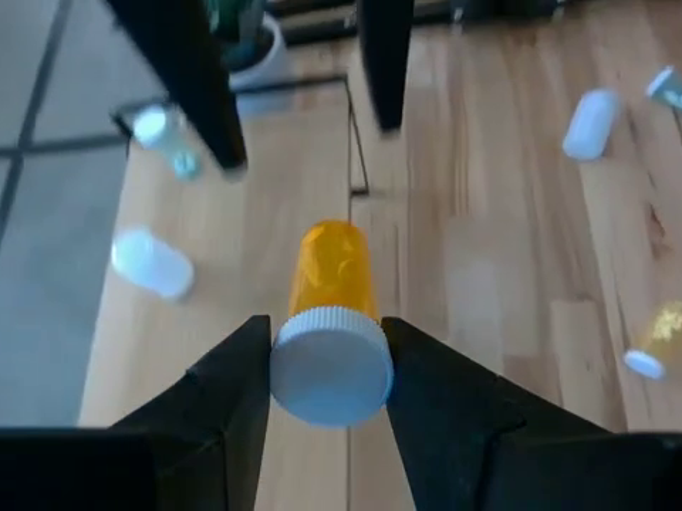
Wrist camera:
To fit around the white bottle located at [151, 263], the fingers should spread 3.3 centimetres.
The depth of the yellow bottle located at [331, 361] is 8.9 centimetres.
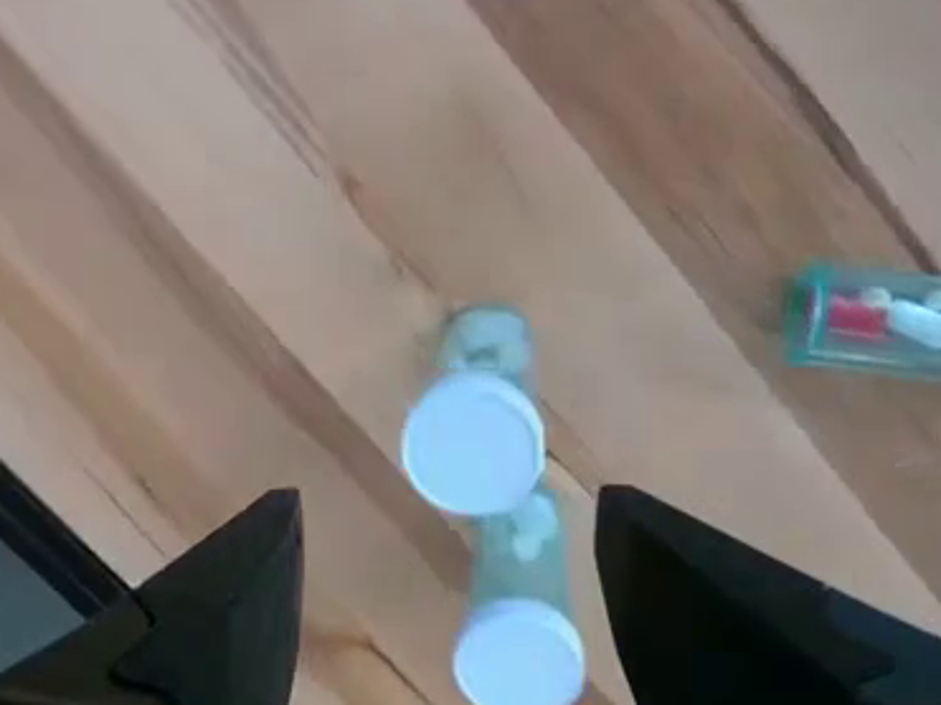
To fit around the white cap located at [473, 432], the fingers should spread 2.6 centimetres.
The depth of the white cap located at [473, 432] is 14.8 centimetres.
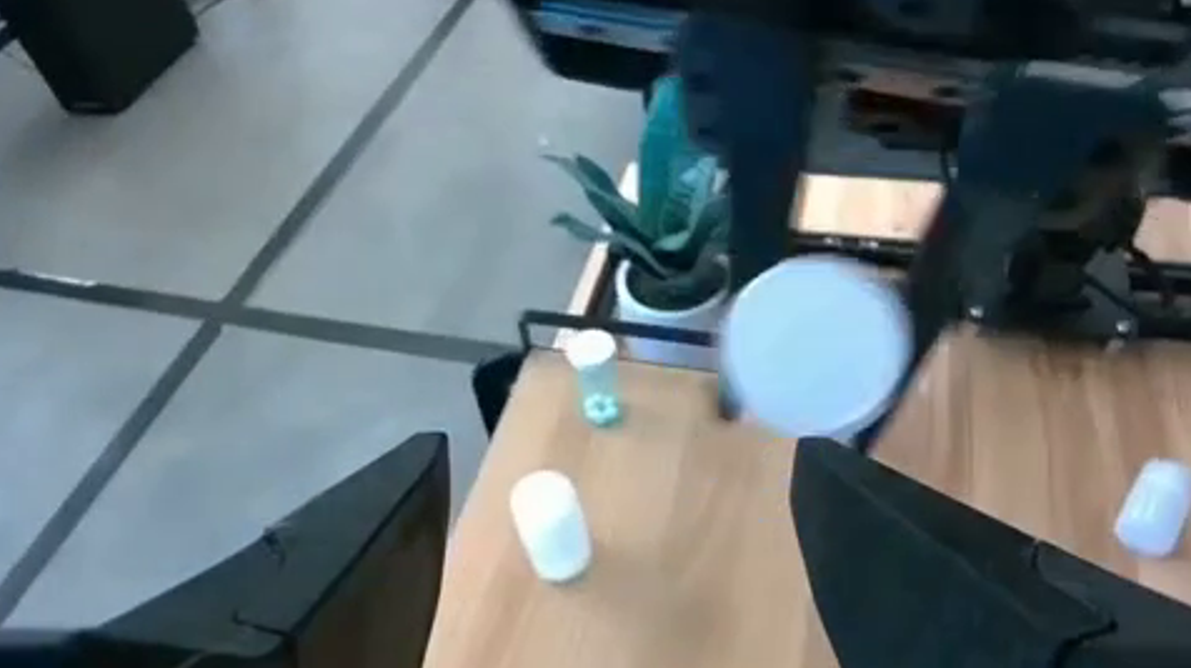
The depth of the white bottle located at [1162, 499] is 52.8 centimetres.
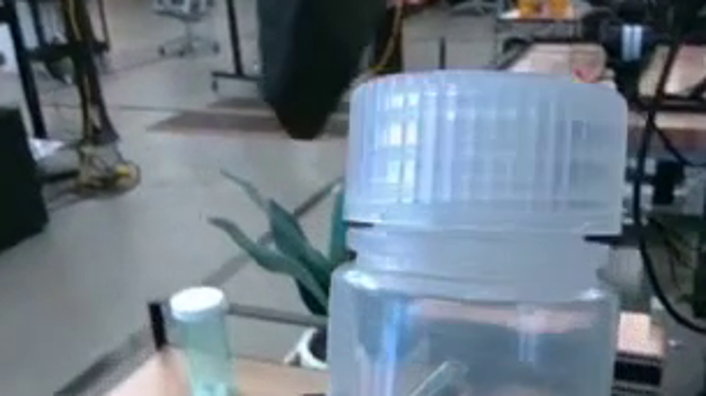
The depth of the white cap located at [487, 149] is 8.1 centimetres.
